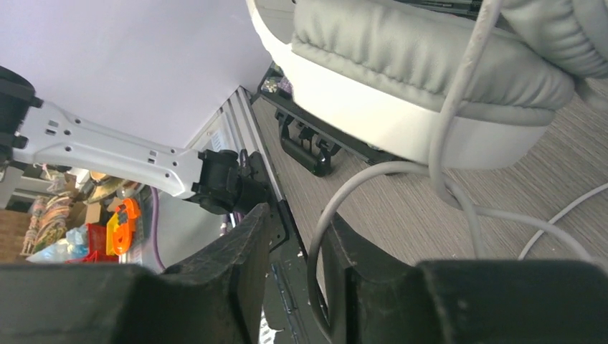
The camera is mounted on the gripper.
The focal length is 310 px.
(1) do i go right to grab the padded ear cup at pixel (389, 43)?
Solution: yes
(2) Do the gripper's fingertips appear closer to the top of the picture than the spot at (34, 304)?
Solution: yes
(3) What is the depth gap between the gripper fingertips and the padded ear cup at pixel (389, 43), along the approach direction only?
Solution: 0.010m
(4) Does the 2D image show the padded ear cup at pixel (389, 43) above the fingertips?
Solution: yes
